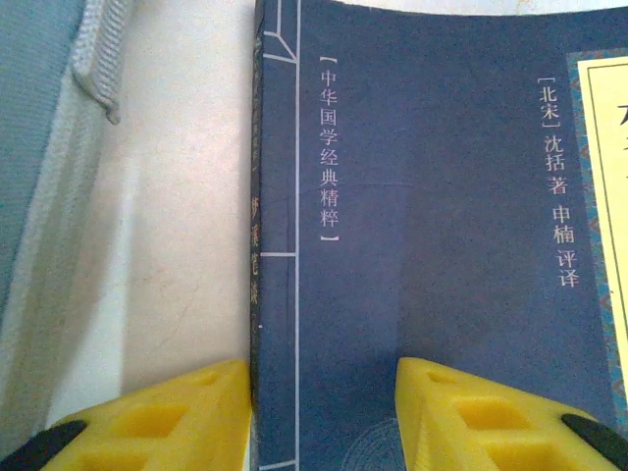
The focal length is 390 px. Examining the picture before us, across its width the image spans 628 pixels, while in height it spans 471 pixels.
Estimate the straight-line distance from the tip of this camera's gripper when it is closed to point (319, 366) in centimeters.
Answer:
0.4

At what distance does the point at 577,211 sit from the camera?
0.365 feet

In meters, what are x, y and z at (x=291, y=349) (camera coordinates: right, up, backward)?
(-0.006, -0.028, -0.096)

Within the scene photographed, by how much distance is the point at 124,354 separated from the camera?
92 millimetres

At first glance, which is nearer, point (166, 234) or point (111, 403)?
point (111, 403)

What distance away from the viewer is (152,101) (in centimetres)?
9.8

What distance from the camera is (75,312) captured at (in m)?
0.090

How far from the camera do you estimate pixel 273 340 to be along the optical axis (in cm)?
9.4

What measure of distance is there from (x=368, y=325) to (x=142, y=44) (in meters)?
0.093

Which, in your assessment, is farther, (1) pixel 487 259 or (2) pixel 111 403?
(1) pixel 487 259

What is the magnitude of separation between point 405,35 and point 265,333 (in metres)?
0.094

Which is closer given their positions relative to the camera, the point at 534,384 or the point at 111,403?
the point at 111,403

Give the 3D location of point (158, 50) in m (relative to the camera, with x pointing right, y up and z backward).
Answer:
(-0.041, 0.048, -0.099)

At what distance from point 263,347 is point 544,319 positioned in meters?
0.078

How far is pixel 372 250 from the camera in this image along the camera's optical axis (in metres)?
0.103

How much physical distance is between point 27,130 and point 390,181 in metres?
0.083

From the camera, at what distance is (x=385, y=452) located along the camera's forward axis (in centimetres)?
9.9

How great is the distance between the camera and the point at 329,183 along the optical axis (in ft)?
0.335

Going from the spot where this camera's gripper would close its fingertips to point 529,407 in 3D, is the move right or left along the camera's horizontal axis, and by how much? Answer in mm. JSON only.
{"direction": "right", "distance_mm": 36}

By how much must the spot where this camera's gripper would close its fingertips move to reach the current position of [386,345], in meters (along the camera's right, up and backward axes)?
(0.017, 0.006, -0.007)

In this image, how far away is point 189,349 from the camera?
3.81 inches

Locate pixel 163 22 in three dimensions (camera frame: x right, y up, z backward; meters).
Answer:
(-0.040, 0.056, -0.100)

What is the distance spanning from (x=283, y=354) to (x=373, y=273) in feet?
0.102
